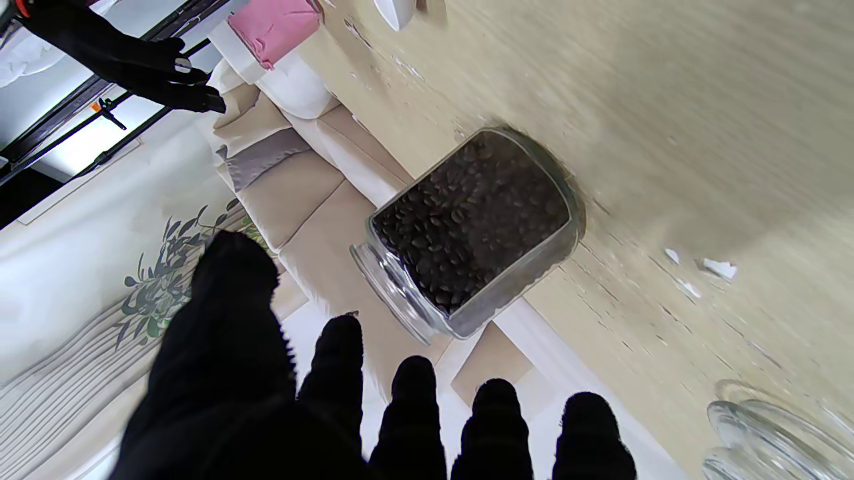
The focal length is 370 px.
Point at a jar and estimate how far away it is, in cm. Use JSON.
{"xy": [472, 234], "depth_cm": 22.7}
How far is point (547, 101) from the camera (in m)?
0.20
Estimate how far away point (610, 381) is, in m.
0.48
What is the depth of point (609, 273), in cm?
27.4
